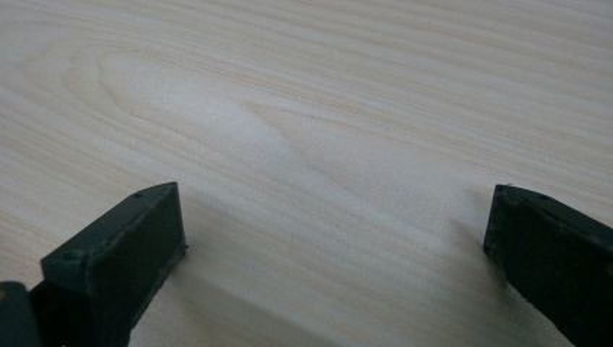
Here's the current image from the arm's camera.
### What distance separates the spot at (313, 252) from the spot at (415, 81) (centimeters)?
Somewhere around 8.2 cm.

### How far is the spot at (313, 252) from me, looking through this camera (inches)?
The depth is 3.8 in.

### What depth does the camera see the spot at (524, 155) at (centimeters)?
Looks like 11.2 cm.

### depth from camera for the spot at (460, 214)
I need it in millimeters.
Estimated at 102 mm.

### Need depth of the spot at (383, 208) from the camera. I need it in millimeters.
It's roughly 103 mm from the lens.

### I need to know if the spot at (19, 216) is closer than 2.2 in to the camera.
no

